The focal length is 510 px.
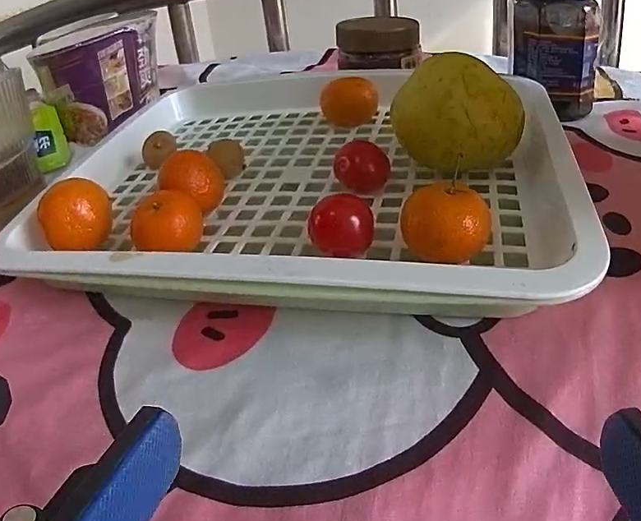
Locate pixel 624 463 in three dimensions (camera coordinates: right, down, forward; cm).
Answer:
(6.4, 4.4, 8.9)

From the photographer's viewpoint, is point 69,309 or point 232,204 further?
point 232,204

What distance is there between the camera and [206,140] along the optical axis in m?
0.369

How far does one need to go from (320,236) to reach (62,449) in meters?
0.144

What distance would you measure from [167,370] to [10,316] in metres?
0.124

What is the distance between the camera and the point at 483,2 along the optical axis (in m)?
1.387

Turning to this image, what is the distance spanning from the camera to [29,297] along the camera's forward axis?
0.263 metres

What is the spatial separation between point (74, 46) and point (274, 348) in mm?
325

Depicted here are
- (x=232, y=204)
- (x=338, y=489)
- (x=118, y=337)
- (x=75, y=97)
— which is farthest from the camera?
(x=75, y=97)

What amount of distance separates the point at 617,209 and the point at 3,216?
0.420 meters

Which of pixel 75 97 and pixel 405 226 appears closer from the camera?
pixel 405 226

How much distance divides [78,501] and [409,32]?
0.387 meters

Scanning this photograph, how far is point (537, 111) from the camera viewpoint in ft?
0.936

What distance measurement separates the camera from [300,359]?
0.201 meters

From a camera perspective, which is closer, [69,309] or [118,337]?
[118,337]

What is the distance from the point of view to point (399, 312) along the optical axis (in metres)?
0.210

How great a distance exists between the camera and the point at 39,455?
17.5cm

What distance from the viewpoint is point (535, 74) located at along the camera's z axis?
33.8cm

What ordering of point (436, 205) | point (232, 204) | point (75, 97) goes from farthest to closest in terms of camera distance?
1. point (75, 97)
2. point (232, 204)
3. point (436, 205)

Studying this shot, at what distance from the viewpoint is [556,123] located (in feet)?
0.880

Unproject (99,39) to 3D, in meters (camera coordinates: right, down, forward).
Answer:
(-0.191, -0.183, 0.369)

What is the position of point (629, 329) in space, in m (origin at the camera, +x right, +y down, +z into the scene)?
(0.129, 0.029, 0.183)

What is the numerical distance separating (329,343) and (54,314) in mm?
155
